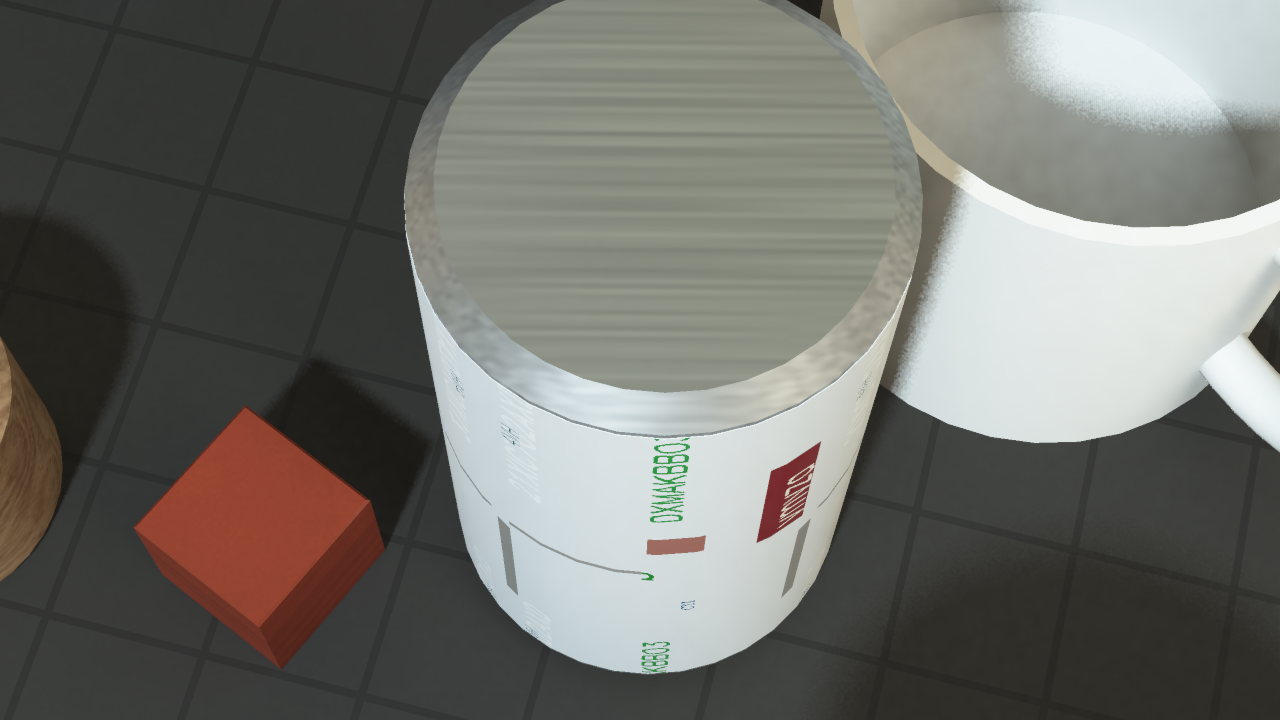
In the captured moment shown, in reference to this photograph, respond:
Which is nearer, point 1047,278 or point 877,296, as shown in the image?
point 877,296

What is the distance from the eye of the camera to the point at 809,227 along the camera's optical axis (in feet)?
0.904

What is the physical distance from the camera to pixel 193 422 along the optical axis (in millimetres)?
395

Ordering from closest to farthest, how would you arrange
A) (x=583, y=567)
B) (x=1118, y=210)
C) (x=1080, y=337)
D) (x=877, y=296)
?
(x=877, y=296) → (x=583, y=567) → (x=1080, y=337) → (x=1118, y=210)

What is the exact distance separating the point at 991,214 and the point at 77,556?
6.70 inches

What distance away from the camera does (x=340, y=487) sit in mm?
362

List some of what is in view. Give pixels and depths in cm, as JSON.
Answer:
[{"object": "can", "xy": [657, 311], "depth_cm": 27.1}]

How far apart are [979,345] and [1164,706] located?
7.1 cm

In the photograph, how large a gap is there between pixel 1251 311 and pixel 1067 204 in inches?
2.13

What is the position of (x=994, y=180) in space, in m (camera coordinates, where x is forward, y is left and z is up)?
(0.411, -0.066, 0.033)

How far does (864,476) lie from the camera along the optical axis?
393 mm

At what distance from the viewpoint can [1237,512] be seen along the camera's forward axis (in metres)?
0.391

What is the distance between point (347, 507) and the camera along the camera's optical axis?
1.182 feet

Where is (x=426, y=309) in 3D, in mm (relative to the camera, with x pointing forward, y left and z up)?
(282, 27, 6)

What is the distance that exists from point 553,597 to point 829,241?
3.73 inches

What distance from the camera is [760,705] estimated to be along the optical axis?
0.376 meters

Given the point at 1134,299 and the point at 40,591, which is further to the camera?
the point at 40,591

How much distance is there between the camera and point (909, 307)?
0.367 meters
